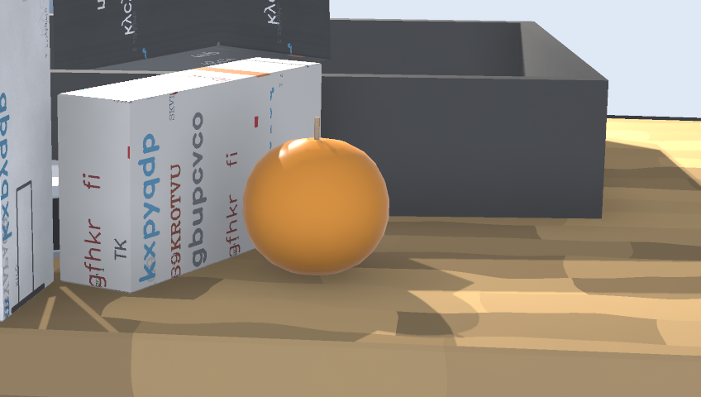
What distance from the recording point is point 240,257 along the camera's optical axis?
0.831 metres

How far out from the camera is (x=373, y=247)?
791mm

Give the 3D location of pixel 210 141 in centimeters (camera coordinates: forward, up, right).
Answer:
(80.2, 2.7, -6.5)

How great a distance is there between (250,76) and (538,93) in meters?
0.172

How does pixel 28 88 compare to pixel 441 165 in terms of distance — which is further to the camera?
pixel 441 165

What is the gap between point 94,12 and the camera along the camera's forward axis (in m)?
1.075

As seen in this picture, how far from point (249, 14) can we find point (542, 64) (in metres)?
0.195

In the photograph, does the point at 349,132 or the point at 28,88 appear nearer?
the point at 28,88

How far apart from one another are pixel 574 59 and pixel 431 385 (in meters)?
0.360

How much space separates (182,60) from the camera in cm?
105.2

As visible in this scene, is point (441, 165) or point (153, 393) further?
point (441, 165)

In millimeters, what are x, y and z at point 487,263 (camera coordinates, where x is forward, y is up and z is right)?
(829, -31, 66)

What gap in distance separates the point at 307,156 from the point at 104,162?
0.297 ft

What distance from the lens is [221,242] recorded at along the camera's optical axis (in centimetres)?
82.0

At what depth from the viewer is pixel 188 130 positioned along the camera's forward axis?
785mm

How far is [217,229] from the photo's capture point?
0.816m

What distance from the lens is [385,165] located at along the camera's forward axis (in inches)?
36.32
